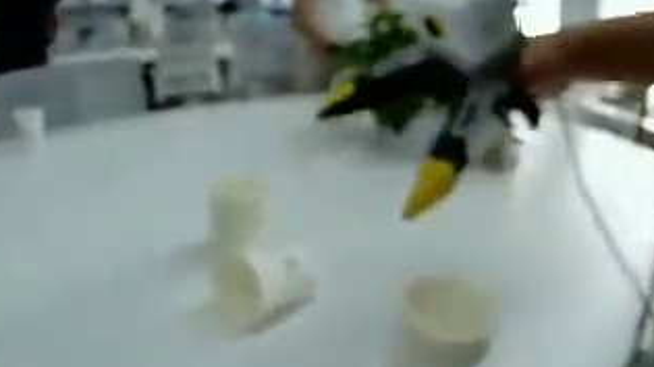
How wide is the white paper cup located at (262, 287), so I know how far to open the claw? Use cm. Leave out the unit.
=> 7.3
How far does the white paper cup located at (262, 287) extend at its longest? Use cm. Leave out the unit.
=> 10.7
